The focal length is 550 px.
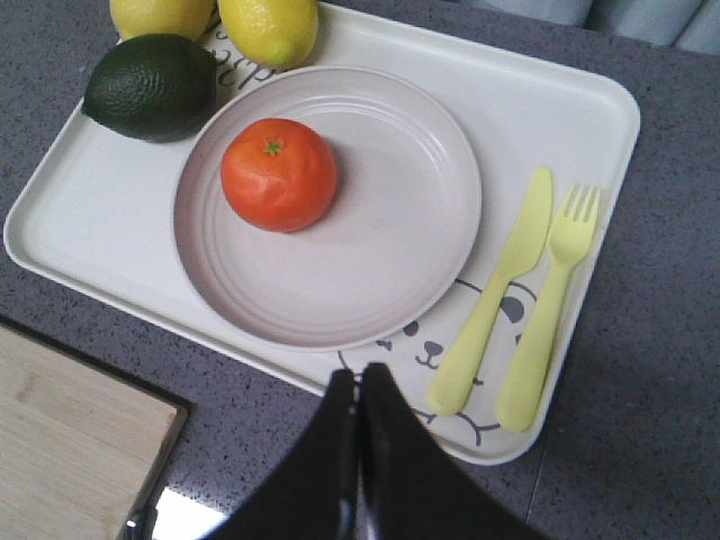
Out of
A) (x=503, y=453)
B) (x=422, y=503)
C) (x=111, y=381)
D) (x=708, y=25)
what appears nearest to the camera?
(x=422, y=503)

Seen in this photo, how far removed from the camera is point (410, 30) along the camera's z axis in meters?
0.403

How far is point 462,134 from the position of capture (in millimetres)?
357

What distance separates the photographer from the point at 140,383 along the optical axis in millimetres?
353

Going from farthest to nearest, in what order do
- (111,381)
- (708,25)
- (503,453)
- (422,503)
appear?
(708,25), (111,381), (503,453), (422,503)

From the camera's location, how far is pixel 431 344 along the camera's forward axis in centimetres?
33.8

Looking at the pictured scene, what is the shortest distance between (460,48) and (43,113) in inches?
12.55

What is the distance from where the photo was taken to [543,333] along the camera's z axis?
0.325m

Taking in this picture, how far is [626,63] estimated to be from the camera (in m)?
0.388

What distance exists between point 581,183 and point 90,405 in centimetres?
33.4

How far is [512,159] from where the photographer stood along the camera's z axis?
0.371m

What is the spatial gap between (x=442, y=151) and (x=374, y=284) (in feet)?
0.341

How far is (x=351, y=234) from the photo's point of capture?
368 millimetres

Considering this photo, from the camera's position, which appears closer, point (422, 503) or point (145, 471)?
point (422, 503)

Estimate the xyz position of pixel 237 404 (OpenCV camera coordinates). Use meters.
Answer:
(-0.073, 0.091, 0.343)

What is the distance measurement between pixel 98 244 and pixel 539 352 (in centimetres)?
29.8

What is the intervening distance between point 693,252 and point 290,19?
0.295 m

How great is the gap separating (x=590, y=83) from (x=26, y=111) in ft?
1.363

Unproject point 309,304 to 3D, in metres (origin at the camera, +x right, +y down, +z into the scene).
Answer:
(-0.030, 0.030, 0.356)

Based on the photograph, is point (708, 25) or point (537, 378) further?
point (708, 25)

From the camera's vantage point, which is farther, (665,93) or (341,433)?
(665,93)

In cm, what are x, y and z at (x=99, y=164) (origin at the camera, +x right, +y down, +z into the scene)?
(-18.7, -6.7, 40.7)

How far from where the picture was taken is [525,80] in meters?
0.387
